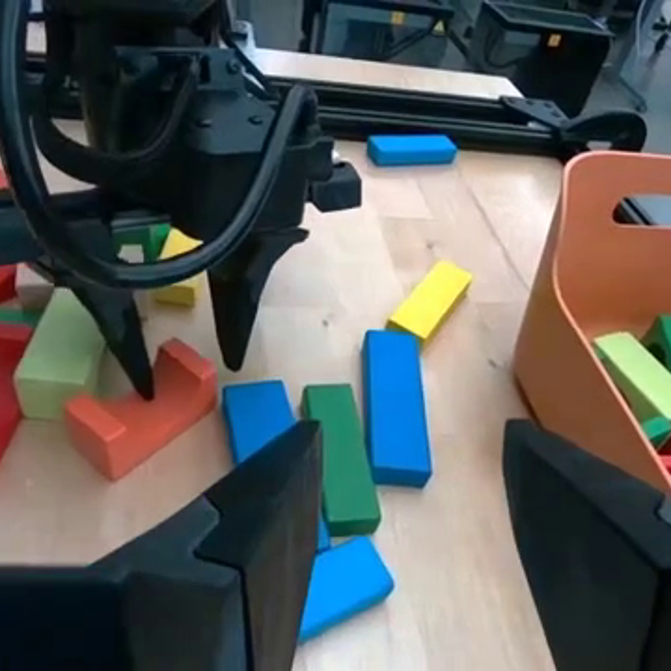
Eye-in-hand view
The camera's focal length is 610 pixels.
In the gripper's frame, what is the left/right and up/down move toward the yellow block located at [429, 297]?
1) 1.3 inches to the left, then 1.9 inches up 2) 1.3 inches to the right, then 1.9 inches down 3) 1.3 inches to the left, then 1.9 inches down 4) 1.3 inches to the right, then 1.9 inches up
2
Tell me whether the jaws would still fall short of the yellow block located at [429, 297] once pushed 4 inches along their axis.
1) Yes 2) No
1
